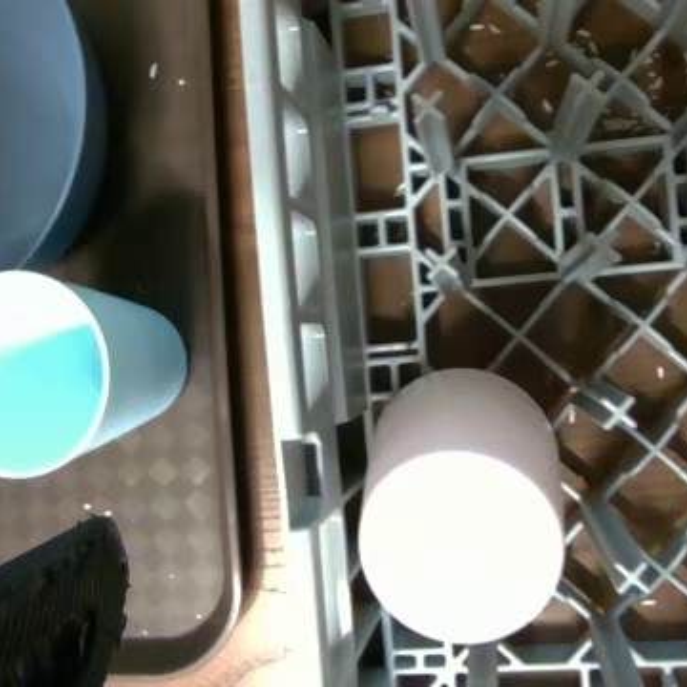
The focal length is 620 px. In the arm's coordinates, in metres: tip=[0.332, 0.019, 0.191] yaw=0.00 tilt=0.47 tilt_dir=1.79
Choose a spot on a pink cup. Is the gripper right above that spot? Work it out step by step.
Pink cup: at (458, 500)
Going straight down, the gripper lands at: (448, 475)
Gap right in the picture ≈ 0.003 m
Gap up in the picture ≈ -0.007 m
Picture right, in the arm's axes = (cos(yaw), sin(yaw)) = (cos(0.00), sin(0.00)) = (1.000, 0.000)
Picture up, in the arm's axes = (-sin(yaw), cos(yaw)) = (0.000, 1.000)
Move = gap right × picture right + gap up × picture up = 0.003 × (1.000, 0.000) + (-0.007) × (0.000, 1.000) = (0.003, -0.007) m
Goal = tip + move = (0.332, 0.019) + (0.003, -0.007) = (0.335, 0.012) m
Length of the move = √(0.003² + (-0.007)²) = 0.008 m
Lined up (within 0.02 m)? 0.008 < 0.02, so yes
